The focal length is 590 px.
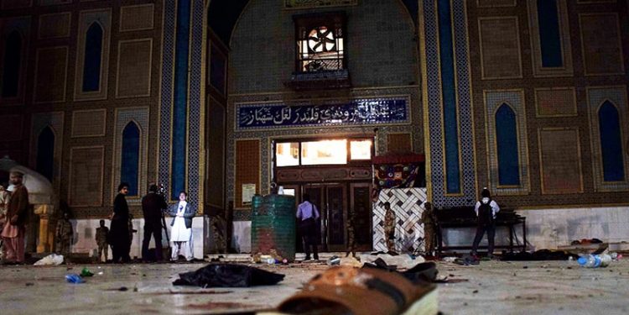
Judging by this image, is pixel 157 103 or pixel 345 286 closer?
pixel 345 286

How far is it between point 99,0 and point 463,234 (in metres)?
9.90

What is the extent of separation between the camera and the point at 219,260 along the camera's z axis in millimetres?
10758

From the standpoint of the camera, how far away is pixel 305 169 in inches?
563

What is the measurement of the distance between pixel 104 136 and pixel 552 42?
10.1 metres

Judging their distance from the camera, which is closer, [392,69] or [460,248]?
[460,248]

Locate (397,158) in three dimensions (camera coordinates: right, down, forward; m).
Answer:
(1.79, 0.02, 12.80)

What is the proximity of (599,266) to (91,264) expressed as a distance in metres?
7.06

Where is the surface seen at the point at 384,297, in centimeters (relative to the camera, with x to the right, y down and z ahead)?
(18, 35, 149)

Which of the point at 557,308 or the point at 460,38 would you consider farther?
the point at 460,38

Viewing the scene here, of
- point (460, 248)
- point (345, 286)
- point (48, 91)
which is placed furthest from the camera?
point (48, 91)

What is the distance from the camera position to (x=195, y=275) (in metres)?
3.85

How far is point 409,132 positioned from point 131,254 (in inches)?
268

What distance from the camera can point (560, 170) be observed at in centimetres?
1201

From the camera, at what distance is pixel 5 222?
30.1ft

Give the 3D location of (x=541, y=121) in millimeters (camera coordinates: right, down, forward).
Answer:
(4705, -748, 12250)

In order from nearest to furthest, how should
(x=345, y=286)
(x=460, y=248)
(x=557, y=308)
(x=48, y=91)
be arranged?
1. (x=345, y=286)
2. (x=557, y=308)
3. (x=460, y=248)
4. (x=48, y=91)

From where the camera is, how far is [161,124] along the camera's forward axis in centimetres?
1309

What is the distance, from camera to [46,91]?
544 inches

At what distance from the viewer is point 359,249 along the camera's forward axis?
13.5 metres

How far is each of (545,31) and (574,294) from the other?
35.4ft

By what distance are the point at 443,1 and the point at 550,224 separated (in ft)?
17.0

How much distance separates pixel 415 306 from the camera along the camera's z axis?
5.28 ft
